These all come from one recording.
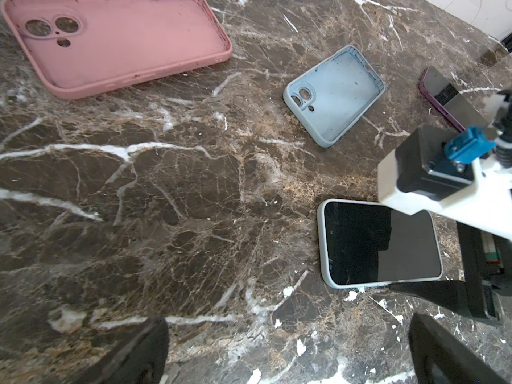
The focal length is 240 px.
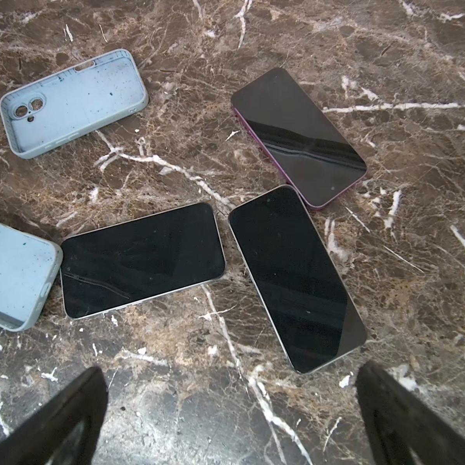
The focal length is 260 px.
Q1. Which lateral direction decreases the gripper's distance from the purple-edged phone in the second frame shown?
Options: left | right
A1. right

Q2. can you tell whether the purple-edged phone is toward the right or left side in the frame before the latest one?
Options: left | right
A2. right

